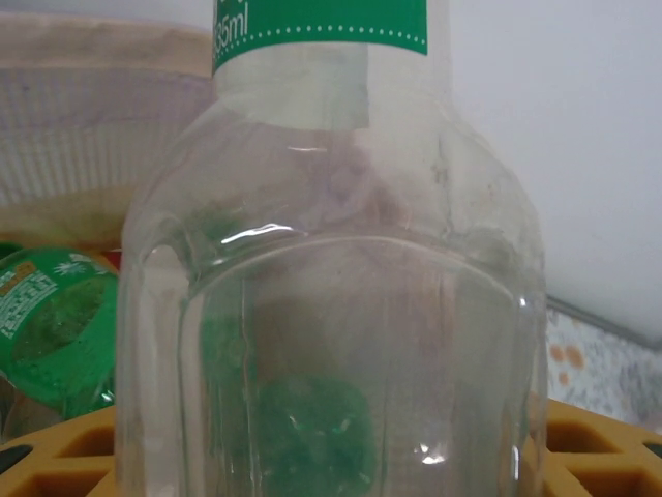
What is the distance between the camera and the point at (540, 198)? Close to 0.551 metres.
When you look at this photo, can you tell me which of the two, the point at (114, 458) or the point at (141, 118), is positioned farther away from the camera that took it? The point at (141, 118) lies farther out.
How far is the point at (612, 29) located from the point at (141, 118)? ~0.413 metres
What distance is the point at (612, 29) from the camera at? The camera is 0.368 metres from the point at (612, 29).
